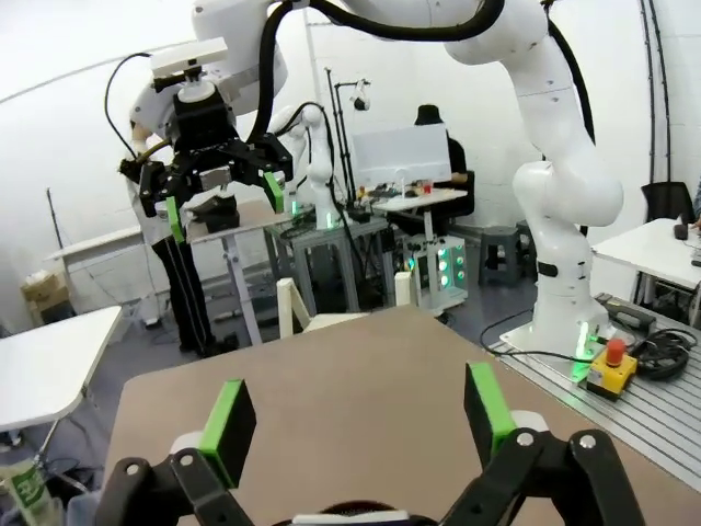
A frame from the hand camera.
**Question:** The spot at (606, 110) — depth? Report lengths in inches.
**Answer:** The depth is 75.4 inches.

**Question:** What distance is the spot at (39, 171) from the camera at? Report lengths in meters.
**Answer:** It's about 2.958 meters away.

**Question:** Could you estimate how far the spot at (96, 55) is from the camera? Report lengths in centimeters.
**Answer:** Maybe 292.4 centimeters.

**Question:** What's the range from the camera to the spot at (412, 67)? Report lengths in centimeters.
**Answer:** About 406.1 centimeters from the camera.

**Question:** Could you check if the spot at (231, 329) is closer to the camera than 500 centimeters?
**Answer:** Yes.

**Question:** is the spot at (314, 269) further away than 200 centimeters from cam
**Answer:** Yes.

